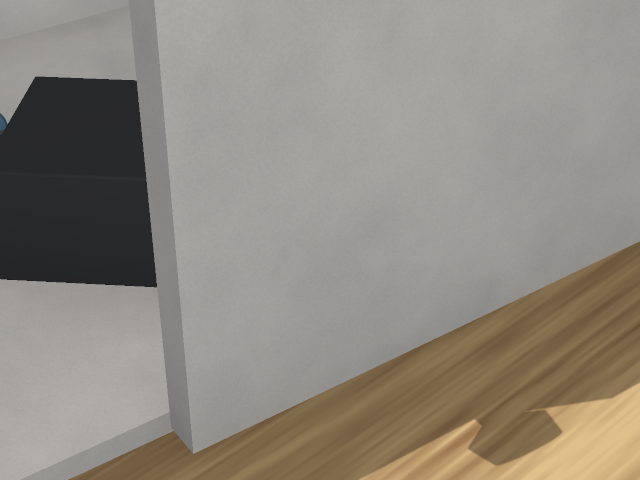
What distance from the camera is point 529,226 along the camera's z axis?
16.46 inches

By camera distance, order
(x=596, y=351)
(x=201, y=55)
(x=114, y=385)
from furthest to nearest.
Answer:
(x=596, y=351) > (x=114, y=385) > (x=201, y=55)

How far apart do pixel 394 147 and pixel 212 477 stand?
11.4 centimetres

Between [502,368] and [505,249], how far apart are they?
41 mm

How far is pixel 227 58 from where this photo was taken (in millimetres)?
307

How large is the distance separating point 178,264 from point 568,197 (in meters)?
0.16

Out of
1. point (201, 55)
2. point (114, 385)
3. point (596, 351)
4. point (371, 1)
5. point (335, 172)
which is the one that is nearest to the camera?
point (201, 55)

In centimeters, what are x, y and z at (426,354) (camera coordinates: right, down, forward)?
(3.7, 3.9, 41.6)

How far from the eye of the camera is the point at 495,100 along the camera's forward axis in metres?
0.38

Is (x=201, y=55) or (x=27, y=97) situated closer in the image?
(x=201, y=55)

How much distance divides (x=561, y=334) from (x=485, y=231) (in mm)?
50

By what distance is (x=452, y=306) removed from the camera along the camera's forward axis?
415mm

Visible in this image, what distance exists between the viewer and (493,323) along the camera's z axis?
0.43 metres

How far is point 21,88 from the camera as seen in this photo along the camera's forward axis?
552 millimetres

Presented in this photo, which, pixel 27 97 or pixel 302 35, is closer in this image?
pixel 302 35

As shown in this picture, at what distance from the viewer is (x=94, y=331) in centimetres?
41.2

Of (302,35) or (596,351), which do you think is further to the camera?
(596,351)

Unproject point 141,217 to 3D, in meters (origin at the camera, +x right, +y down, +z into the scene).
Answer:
(-0.061, -0.008, 0.414)

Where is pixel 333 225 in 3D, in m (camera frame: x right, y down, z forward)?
(0.004, -0.004, 0.360)

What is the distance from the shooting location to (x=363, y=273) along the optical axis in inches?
14.91

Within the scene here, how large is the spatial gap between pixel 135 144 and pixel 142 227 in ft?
0.10

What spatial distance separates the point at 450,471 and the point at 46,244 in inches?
6.35

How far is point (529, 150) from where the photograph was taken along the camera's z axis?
1.303 feet
